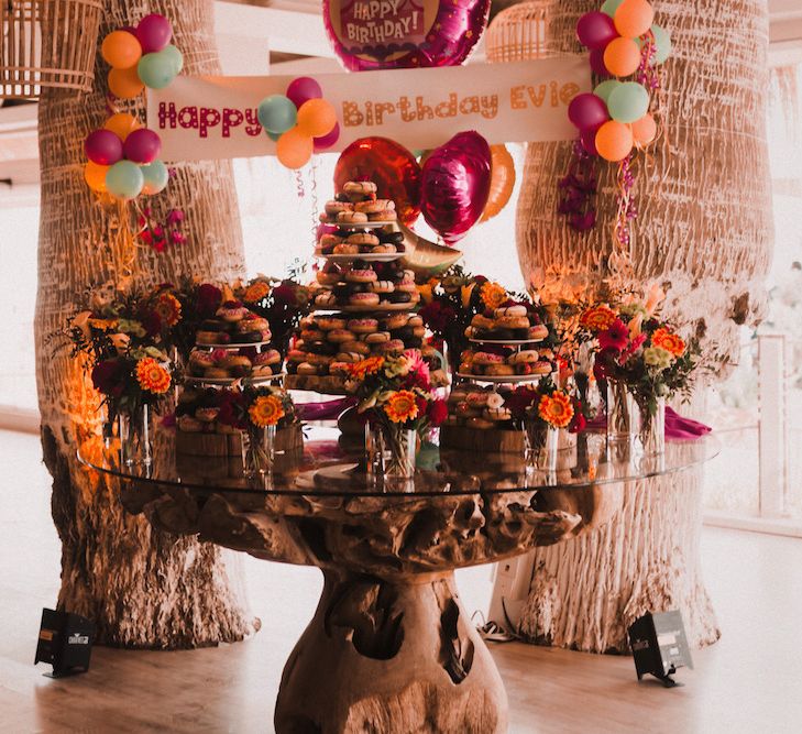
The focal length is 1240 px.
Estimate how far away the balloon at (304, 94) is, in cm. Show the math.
Edge pixels: (287, 97), (319, 83)
Actual span ≈ 12.5 cm
Span in the image = √((319 - 287)² + (97 - 83)²) = 35 px
Depth = focal length · actual span / span in the image = 1240 · 12.5 / 35 = 442.9 cm
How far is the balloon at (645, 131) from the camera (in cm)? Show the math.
Edge pixels: (645, 115), (645, 147)
Actual span ≈ 11.5 cm
Span in the image = 147 - 115 = 32 px
Depth = focal length · actual span / span in the image = 1240 · 11.5 / 32 = 445.6 cm
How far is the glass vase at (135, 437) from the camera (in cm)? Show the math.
Edge pixels: (142, 405), (145, 471)
Actual span ≈ 18.6 cm
Span in the image = √((145 - 142)² + (471 - 405)²) = 66 px
Depth = focal length · actual span / span in the image = 1240 · 18.6 / 66 = 349.5 cm
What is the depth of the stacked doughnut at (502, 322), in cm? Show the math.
Edge pixels: (465, 331), (548, 331)
Actual span ≈ 23.9 cm
Span in the image = 548 - 465 = 83 px
Depth = focal length · actual span / span in the image = 1240 · 23.9 / 83 = 357.1 cm
